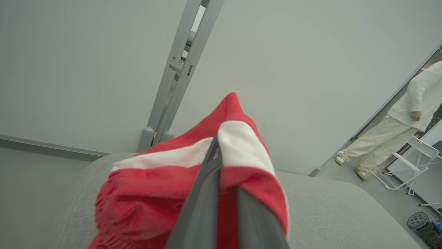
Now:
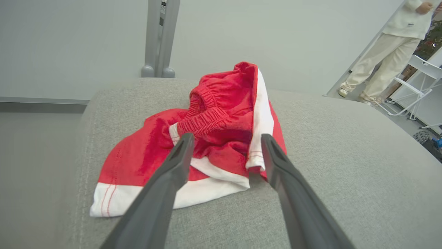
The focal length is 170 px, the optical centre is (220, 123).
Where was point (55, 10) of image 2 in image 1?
[76, 74]
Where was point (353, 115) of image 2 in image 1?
[341, 208]
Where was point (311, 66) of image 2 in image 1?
[305, 141]
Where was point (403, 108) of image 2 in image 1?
[401, 181]
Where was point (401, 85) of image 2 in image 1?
[397, 158]
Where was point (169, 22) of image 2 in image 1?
[178, 93]
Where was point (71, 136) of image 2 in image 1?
[56, 184]
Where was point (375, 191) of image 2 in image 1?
out of view
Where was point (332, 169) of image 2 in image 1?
out of view
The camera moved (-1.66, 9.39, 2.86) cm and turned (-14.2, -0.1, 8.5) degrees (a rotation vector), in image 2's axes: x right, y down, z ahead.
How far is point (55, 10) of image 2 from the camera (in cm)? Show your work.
In image 1: (76, 74)
Lens distortion: too large to triangulate
Estimated depth: about 38.1 cm
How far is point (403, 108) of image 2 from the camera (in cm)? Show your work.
In image 1: (401, 181)
Lens distortion: too large to triangulate
Estimated depth: about 255.2 cm
